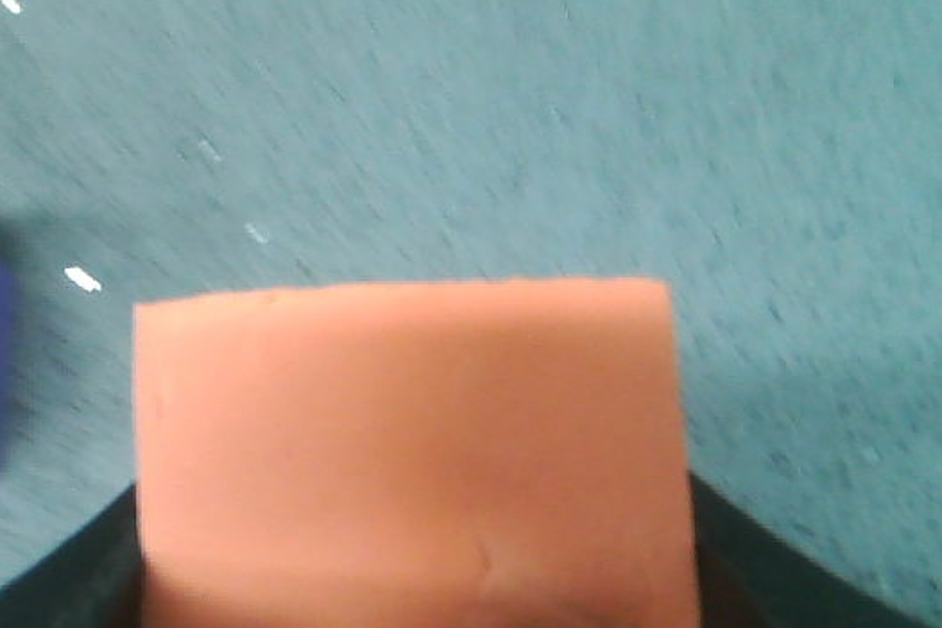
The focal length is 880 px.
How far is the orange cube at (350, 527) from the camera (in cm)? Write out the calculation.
Actual span: about 5.5 cm
Opposite edges: (140, 527), (692, 527)
Apparent span = 692 - 140 = 552 px
Depth = focal length * actual span / apparent span = 880 * 5.5 / 552 = 8.8 cm
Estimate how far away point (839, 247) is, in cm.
25.4
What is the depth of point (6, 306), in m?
0.24
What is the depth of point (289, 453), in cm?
8.8
